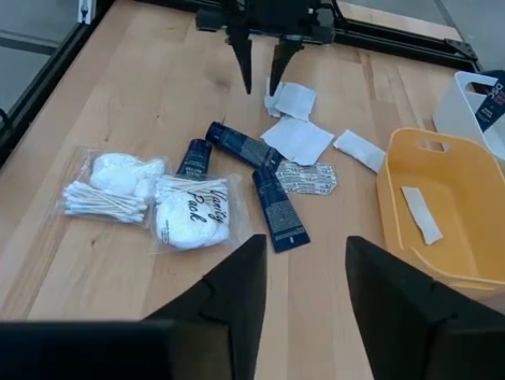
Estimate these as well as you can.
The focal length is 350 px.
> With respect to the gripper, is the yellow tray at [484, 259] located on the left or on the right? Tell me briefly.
Right, judging by the image.
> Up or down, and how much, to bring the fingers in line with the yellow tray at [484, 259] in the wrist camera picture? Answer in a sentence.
The yellow tray at [484, 259] is 171 millimeters down.
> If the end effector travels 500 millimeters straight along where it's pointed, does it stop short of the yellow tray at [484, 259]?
Nope.
